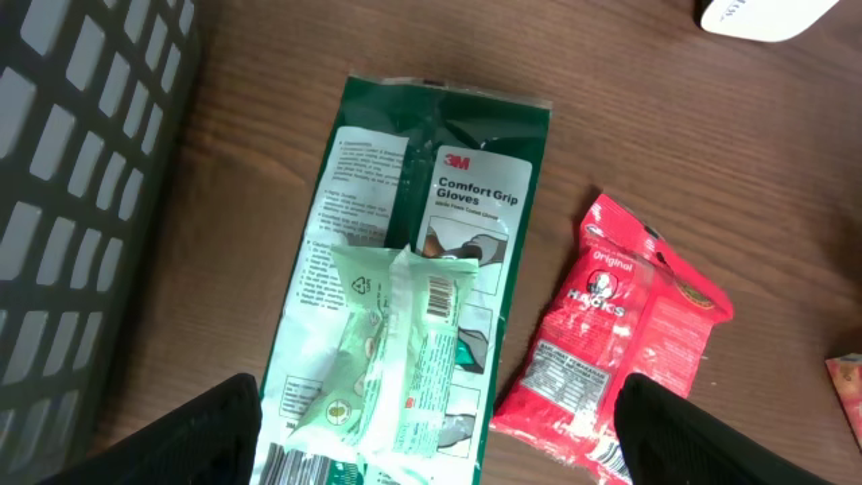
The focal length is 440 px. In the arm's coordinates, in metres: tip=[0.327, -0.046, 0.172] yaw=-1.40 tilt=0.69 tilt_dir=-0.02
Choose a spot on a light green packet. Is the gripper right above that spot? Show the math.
Light green packet: at (372, 419)
Spot straight below the gripper: (391, 365)
Offset right in the picture ~ -0.009 m
Offset up in the picture ~ -0.026 m
Picture right, in the arm's axes = (cos(yaw), sin(yaw)) = (cos(-1.40), sin(-1.40)) = (0.170, -0.985)
Picture up, in the arm's axes = (-sin(yaw), cos(yaw)) = (0.985, 0.170)
Move = offset right * picture right + offset up * picture up = -0.009 * (0.170, -0.985) + (-0.026) * (0.985, 0.170) = (-0.027, 0.004) m
Goal = tip + move = (0.327, -0.046) + (-0.027, 0.004) = (0.300, -0.042) m
Length of the move = sqrt((-0.027)**2 + 0.004**2) = 0.027 m
Lined up (within 0.02 m)? 0.027 >= 0.02, so no
